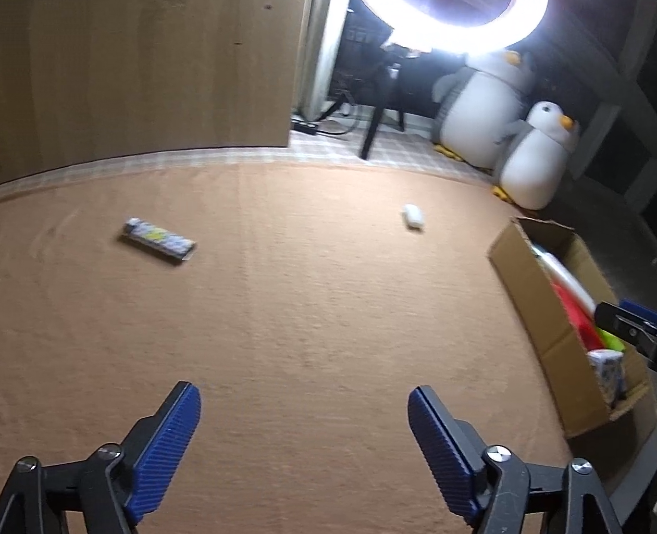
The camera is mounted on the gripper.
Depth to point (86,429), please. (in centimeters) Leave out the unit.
15.9
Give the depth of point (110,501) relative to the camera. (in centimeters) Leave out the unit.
4.3
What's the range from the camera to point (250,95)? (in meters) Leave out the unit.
0.385
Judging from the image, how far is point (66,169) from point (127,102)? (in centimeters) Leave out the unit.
13.6
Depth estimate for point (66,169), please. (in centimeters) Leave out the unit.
33.8
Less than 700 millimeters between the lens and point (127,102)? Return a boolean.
True
